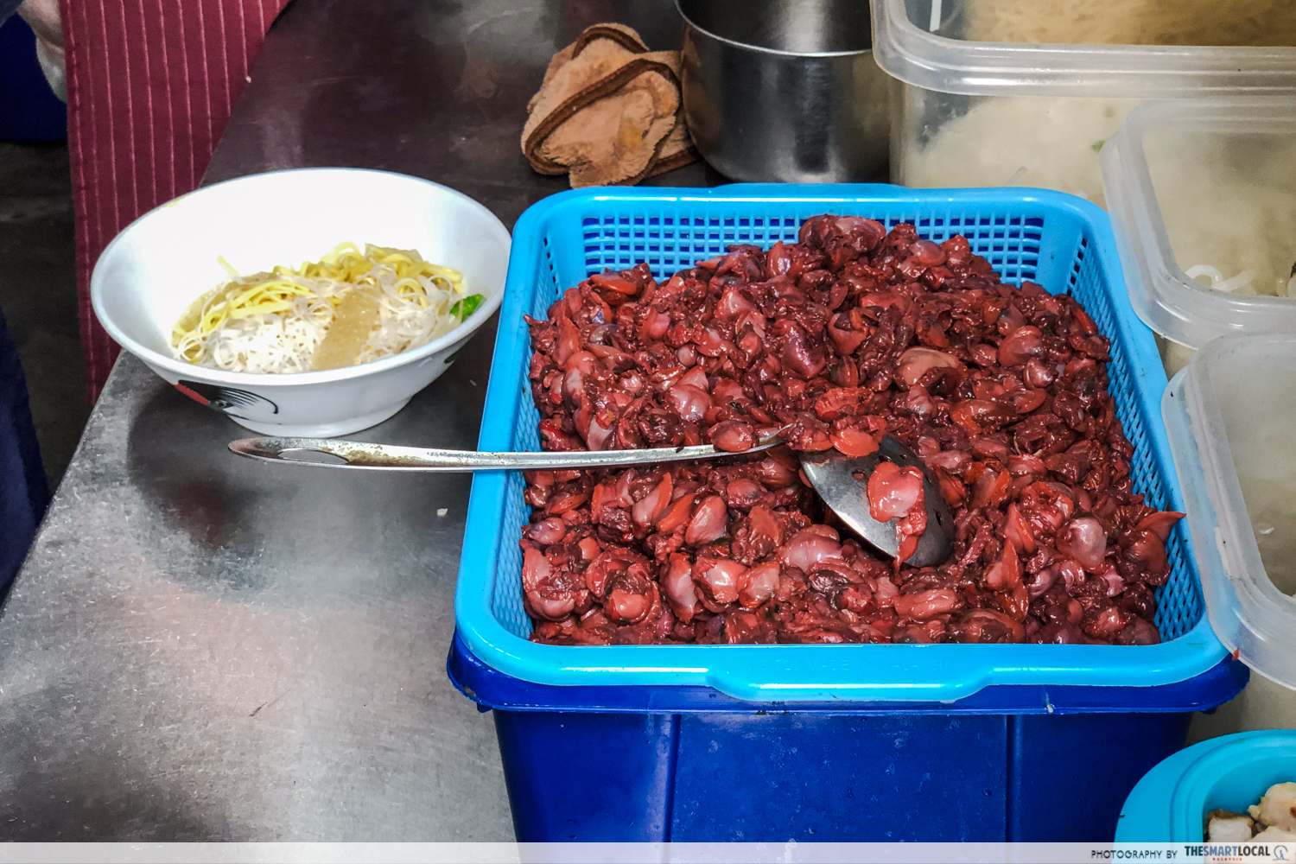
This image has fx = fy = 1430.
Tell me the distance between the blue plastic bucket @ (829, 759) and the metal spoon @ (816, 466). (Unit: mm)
122 millimetres.
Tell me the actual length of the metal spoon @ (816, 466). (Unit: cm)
28.8 centimetres.
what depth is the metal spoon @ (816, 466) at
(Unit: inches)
22.9 inches.
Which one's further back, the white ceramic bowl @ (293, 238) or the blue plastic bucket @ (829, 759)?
The white ceramic bowl.
